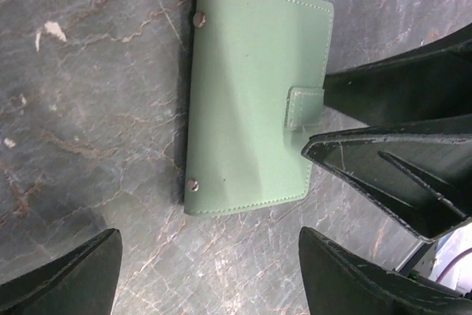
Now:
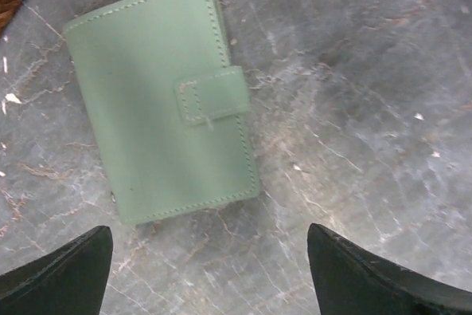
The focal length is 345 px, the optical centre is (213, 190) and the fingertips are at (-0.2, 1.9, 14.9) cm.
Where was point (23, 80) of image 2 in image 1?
[78, 10]
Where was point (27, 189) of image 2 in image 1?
[48, 170]
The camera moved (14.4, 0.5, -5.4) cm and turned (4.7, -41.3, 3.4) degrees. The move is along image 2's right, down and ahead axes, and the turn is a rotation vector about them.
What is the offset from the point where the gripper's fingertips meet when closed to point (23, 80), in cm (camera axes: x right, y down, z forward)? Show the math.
In image 1: (78, 10)
Lens distortion: small
With the camera's turn undone = (78, 10) rotated by (-4.7, 41.3, -3.4) degrees = (329, 49)
Shift in x = 329 - 23 = 306 px
Pixels from centre = 329 - 213 = 116 px
Depth = (focal length · move right - pixels from centre · move ahead) / shift = (345 · 14.4 - 116 · (-5.4)) / 306 = (4968 - (-626.4)) / 306 = 5594.4 / 306 = 18.3 cm
Right of the camera = (x - centre x) · depth / focal length = (23 - 213) · 18.3 / 345 = -10.1 cm
Down from the camera = (y - centre y) · depth / focal length = (80 - 190) · 18.3 / 345 = -5.8 cm
From the fingertips = (right, down, depth) - fingertips = (-10.1, -5.8, 18.3) - (-0.2, 1.9, 14.9) = (-9.9, -7.7, 3.4) cm
Would the fingertips close on that exact spot? no
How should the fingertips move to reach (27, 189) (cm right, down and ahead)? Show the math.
In image 1: (48, 170)
Lens distortion: small
With the camera's turn undone = (48, 170) rotated by (-4.7, 41.3, -3.4) degrees = (310, 202)
Shift in x = 310 - 27 = 283 px
Pixels from centre = 310 - 213 = 97 px
Depth = (focal length · move right - pixels from centre · move ahead) / shift = (345 · 14.4 - 97 · (-5.4)) / 283 = (4968 - (-523.8)) / 283 = 5491.8 / 283 = 19.4 cm
Right of the camera = (x - centre x) · depth / focal length = (27 - 213) · 19.4 / 345 = -10.5 cm
Down from the camera = (y - centre y) · depth / focal length = (189 - 190) · 19.4 / 345 = -0.1 cm
From the fingertips = (right, down, depth) - fingertips = (-10.5, -0.1, 19.4) - (-0.2, 1.9, 14.9) = (-10.3, -2.0, 4.5) cm
Would the fingertips close on that exact spot? no
